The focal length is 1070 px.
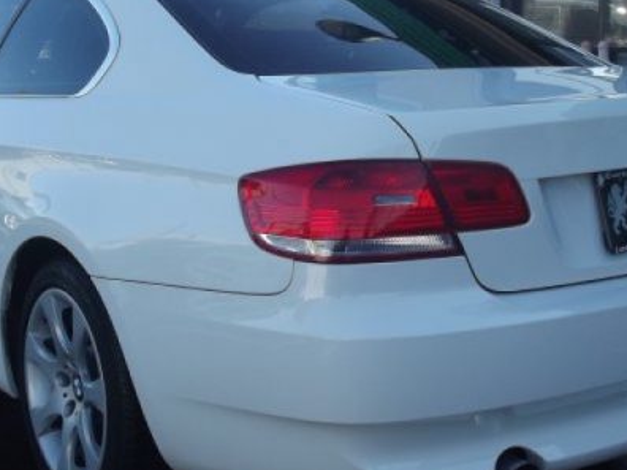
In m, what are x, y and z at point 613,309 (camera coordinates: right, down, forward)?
(0.67, 0.17, 2.45)

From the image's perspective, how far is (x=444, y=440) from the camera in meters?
2.31

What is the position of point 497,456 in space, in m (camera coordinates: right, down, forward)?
(0.39, 0.47, 2.32)

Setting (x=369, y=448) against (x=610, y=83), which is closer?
(x=369, y=448)

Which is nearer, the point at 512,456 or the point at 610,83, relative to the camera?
the point at 512,456

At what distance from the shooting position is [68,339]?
2934 millimetres

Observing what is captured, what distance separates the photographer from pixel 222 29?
2.89 metres

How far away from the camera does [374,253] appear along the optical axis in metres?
2.26

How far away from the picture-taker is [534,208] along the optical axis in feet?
7.86

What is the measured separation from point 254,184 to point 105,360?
686 millimetres

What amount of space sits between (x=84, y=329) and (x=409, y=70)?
110 centimetres

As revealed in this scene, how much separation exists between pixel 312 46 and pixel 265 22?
18 cm

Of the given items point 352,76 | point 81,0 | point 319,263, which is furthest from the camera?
point 81,0

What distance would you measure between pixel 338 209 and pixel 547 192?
1.66 feet

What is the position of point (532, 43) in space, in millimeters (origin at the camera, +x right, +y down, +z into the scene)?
(700, -613, 3430)

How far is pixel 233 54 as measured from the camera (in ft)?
9.04

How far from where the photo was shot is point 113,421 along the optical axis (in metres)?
2.70

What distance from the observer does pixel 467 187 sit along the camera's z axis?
7.61ft

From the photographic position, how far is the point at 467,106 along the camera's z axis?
245 centimetres

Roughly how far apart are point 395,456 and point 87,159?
44.7 inches

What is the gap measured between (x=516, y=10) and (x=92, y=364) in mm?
6650

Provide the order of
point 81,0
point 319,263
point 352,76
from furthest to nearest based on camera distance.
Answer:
point 81,0 > point 352,76 > point 319,263
